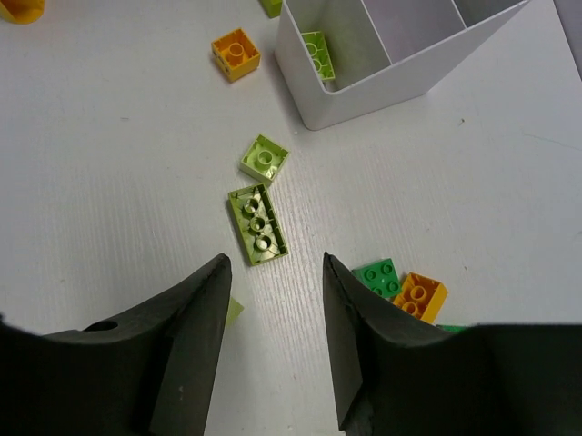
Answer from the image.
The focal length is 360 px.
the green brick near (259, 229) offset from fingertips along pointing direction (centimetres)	10.7
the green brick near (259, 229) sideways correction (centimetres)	2.1 left
